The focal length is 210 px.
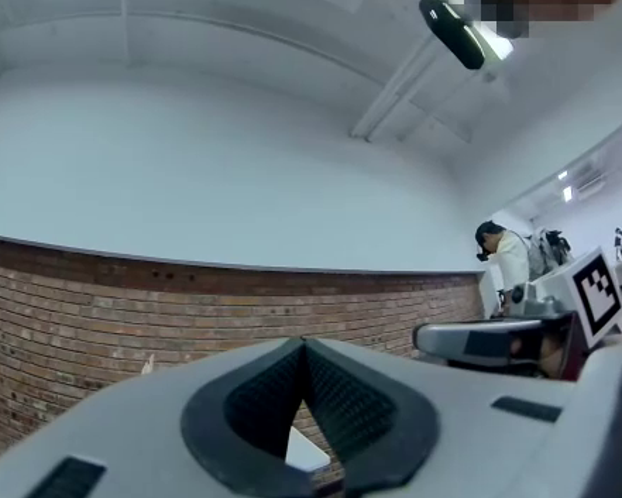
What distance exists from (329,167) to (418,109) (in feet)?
5.068

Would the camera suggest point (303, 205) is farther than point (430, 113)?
No

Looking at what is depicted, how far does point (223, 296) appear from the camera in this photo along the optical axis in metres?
1.118

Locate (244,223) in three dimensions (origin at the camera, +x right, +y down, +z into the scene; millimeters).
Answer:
(-378, -143, 1175)

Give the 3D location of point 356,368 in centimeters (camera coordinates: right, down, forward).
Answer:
(1.7, 4.6, 7.6)

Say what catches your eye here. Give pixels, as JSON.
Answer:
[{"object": "white table", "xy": [303, 449]}]

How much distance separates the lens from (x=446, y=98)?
6.318 ft

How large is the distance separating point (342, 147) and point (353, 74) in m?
0.786

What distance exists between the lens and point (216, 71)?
1.504 metres

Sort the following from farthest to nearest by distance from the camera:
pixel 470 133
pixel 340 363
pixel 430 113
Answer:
pixel 470 133
pixel 430 113
pixel 340 363

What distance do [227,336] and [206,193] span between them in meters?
0.807

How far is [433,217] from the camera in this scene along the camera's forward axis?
2122mm

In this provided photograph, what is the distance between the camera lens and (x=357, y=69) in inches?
64.89

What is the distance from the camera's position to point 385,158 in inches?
83.26

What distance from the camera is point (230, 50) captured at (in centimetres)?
135.0

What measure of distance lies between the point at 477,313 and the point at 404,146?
225.8cm

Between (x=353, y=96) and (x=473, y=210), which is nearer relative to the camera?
(x=353, y=96)

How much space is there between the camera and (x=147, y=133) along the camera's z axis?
41.65 inches
